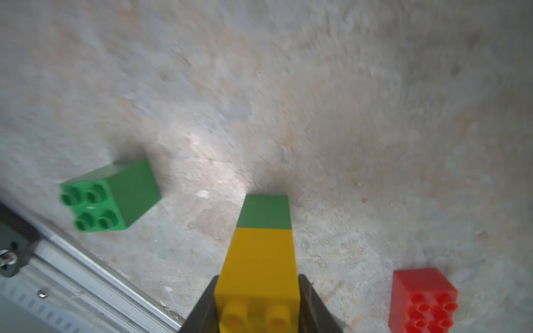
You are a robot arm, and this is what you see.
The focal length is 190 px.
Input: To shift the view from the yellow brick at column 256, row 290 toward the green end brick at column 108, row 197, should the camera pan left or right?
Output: left
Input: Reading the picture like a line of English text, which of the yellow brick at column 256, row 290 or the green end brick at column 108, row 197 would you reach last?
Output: the yellow brick
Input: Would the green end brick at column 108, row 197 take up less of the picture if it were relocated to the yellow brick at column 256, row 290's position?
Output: no
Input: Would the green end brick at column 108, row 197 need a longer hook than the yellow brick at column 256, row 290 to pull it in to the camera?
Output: yes
